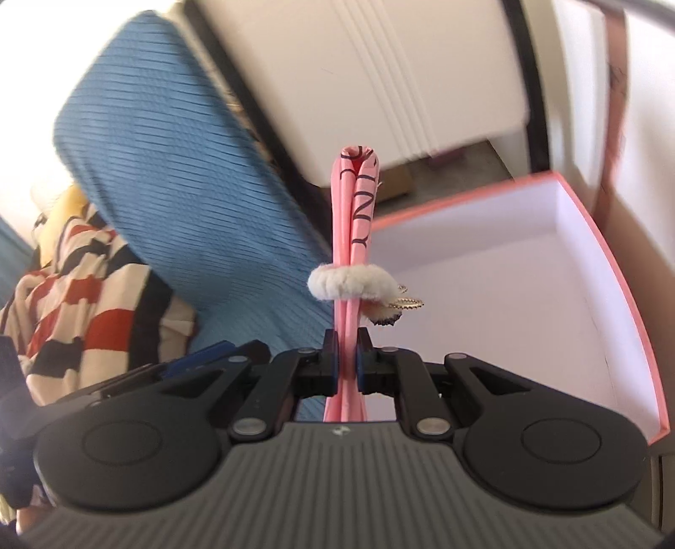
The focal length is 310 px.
Q1. What distance separates the open pink box at (608, 270) from the camera?
Options: 0.116 m | 0.241 m
A1. 0.241 m

Q2. Measure the straight-line distance from the folded pink bag at (352, 236) to the surface at (443, 259).
Options: 0.096 m | 0.180 m | 0.338 m
A2. 0.338 m

Q3. depth of the folded pink bag at (352, 236)
Options: 0.252 m | 0.356 m | 0.126 m | 0.178 m
A3. 0.126 m

Q4. Which is nearer to the camera, would you say: the surface at (339, 68) or the striped blanket at (84, 303)?
Options: the surface at (339, 68) | the striped blanket at (84, 303)
A4. the surface at (339, 68)

